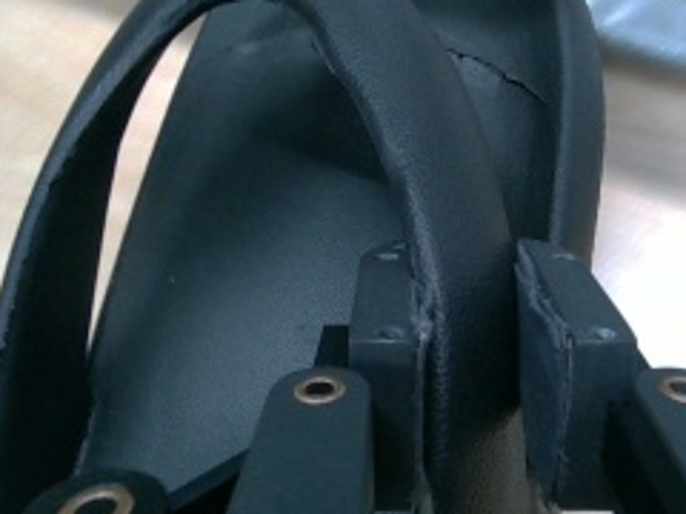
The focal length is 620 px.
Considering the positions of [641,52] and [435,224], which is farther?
[641,52]

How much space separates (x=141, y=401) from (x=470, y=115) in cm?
12.4

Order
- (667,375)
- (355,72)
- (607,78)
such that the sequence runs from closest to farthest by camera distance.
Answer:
1. (667,375)
2. (355,72)
3. (607,78)

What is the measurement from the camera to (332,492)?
5.7cm

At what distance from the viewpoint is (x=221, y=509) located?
0.067 metres

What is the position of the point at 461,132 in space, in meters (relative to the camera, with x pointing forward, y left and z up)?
(0.094, -0.018, 0.019)

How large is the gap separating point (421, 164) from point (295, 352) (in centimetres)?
8.3

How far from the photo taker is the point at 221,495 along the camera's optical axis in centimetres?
6.8

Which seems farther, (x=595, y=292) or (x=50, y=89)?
(x=50, y=89)

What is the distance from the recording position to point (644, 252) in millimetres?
163

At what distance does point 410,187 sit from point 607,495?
48 mm

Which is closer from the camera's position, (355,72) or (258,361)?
(355,72)

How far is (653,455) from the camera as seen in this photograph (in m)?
0.060

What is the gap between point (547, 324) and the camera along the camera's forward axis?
0.076m

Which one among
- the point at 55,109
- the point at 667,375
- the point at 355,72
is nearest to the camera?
the point at 667,375

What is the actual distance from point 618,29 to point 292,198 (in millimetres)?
116

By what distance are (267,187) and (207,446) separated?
0.070 m

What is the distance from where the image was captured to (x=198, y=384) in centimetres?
16.9

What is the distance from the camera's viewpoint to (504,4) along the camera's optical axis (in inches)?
6.17

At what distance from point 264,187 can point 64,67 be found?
139mm

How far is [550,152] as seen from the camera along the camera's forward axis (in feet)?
0.404

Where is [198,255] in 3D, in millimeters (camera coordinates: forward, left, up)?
(172, 38, 0)

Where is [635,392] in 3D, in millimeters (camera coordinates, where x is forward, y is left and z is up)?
(67, -33, -15)
